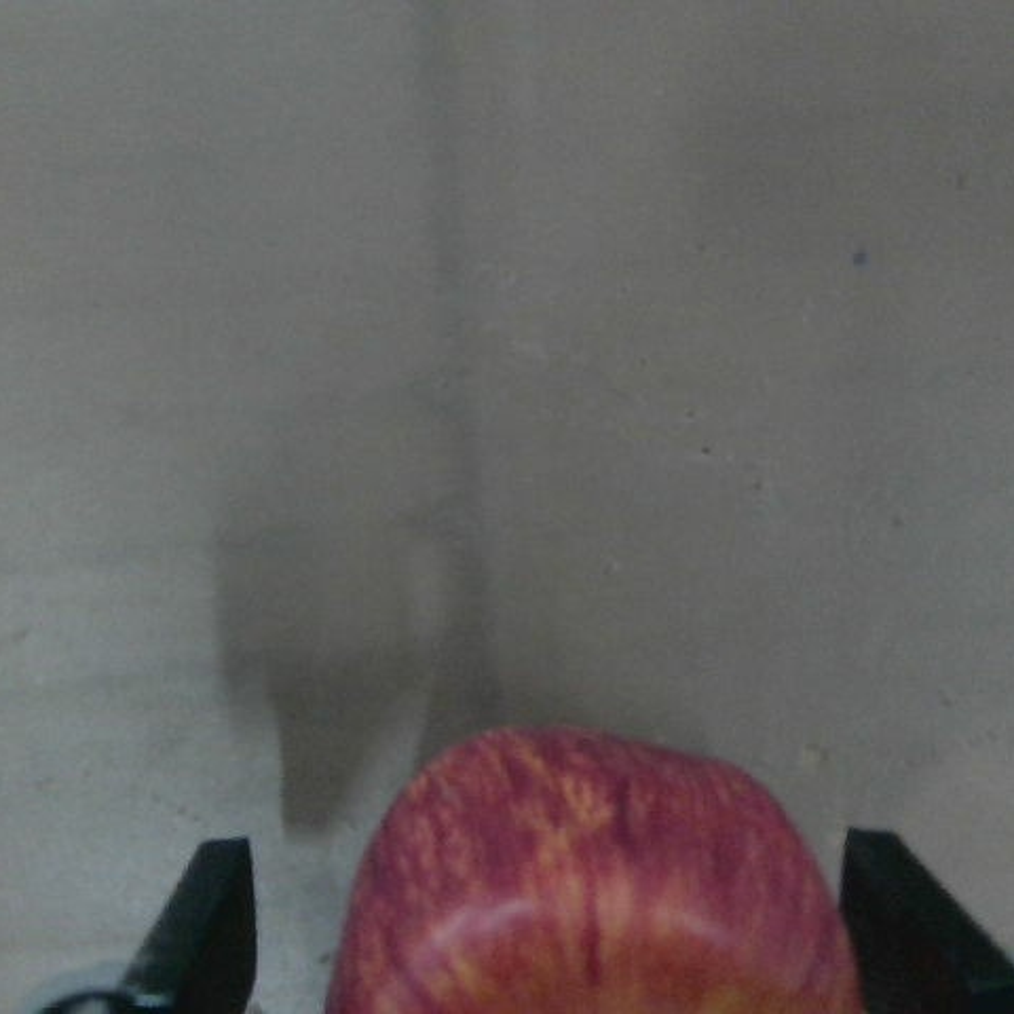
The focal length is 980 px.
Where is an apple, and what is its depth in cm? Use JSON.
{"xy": [556, 871], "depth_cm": 9.8}
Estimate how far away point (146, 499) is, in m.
0.150
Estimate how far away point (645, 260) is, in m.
0.146
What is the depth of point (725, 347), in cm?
14.7
